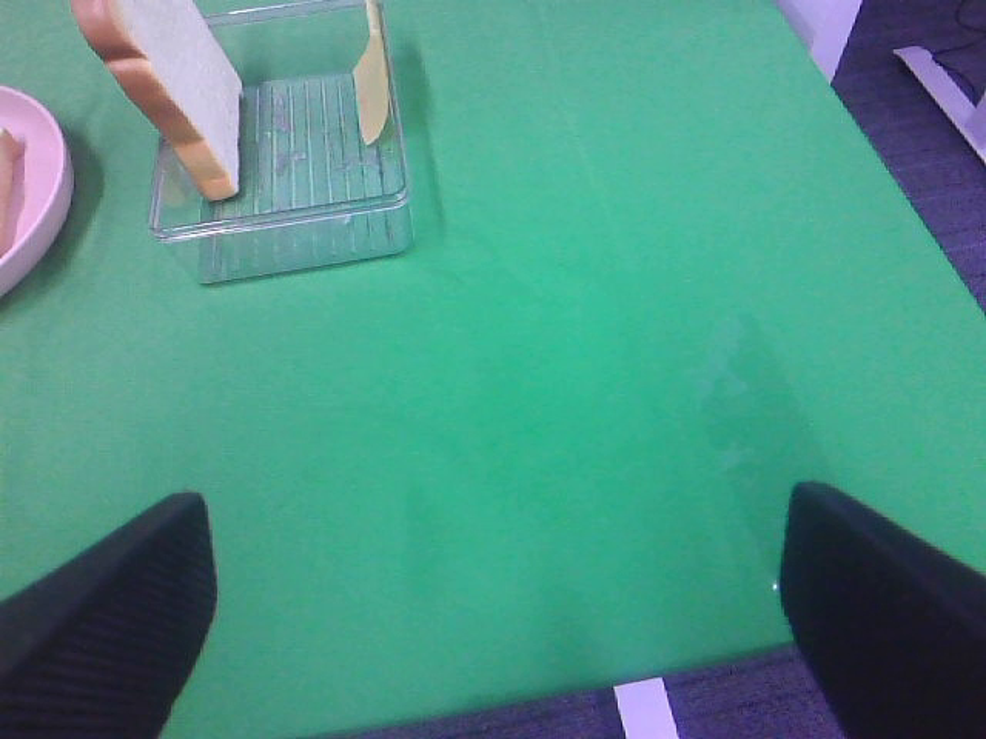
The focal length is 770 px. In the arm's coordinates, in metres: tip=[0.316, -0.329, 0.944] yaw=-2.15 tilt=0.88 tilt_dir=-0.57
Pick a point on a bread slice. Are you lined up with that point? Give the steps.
Bread slice: at (156, 45)
Going straight down, the gripper lands at: (489, 684)
Offset right in the picture ≈ -0.166 m
Offset up in the picture ≈ 0.292 m
Picture right, in the arm's axes = (cos(yaw), sin(yaw)) = (cos(-2.15), sin(-2.15)) = (-0.547, -0.837)
Picture up, in the arm's axes = (-sin(yaw), cos(yaw)) = (0.837, -0.547)
Move = offset right × picture right + offset up × picture up = -0.166 × (-0.547, -0.837) + 0.292 × (0.837, -0.547) = (0.335, -0.021) m
Target = tip + move = (0.316, -0.329) + (0.335, -0.021) = (0.651, -0.350) m
Length of the move = √(0.335² + (-0.021)²) = 0.336 m
Lined up (within 0.02 m)? 0.336 ≥ 0.02, so no
